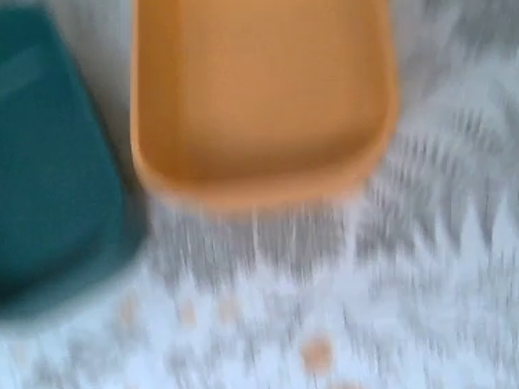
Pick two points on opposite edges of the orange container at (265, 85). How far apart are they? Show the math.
Actual size ≈ 16.7 cm
Opposite edges: (132, 72), (395, 72)
Size in pixels = 395 − 132 = 263 px
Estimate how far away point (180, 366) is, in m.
0.367
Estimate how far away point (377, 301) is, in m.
0.342
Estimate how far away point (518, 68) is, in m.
0.353
